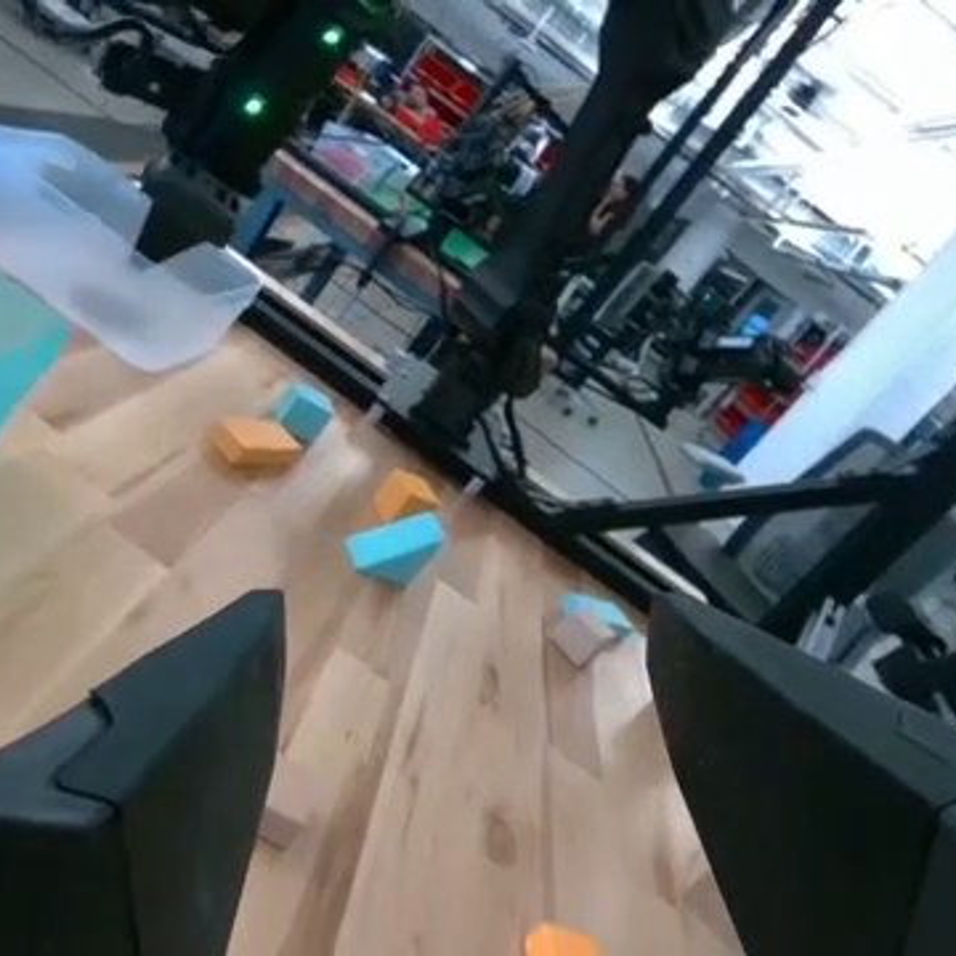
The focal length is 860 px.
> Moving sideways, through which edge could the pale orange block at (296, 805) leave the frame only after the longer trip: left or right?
right
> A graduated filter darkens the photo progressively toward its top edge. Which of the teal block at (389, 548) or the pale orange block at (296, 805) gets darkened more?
the teal block
